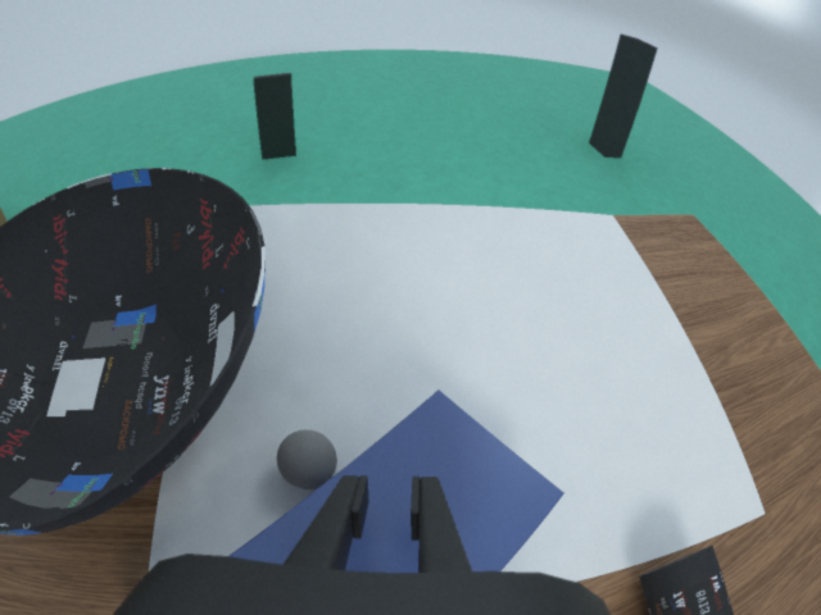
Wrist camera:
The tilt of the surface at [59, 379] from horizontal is 0°.
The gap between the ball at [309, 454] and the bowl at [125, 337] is 38 mm.
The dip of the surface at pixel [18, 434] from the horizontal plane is 35°.
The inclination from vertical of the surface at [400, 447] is 90°.
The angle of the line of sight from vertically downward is 43°.
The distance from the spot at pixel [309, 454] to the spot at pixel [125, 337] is 168 mm.
